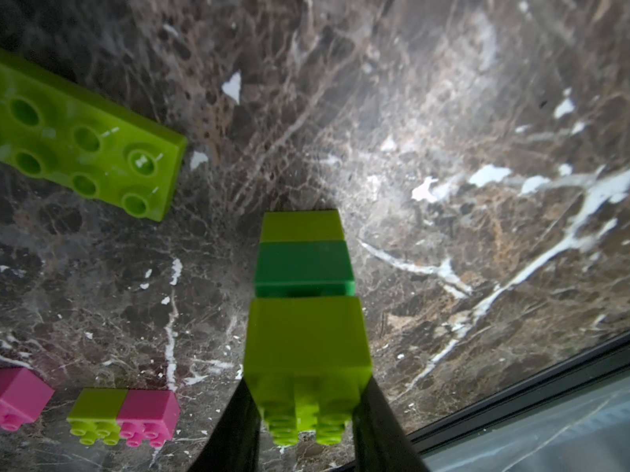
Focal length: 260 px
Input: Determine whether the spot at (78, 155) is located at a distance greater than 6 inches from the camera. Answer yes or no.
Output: No
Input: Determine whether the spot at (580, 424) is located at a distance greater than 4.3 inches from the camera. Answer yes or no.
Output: Yes
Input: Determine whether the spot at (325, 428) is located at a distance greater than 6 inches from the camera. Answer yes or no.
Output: No
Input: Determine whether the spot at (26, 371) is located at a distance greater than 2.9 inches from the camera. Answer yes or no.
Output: Yes
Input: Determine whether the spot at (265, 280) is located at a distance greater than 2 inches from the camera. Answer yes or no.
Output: Yes
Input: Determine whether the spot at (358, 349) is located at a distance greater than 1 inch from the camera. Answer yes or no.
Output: Yes
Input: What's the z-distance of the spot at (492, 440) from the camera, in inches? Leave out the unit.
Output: 10.5
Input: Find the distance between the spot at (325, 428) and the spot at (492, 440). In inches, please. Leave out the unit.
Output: 10.7
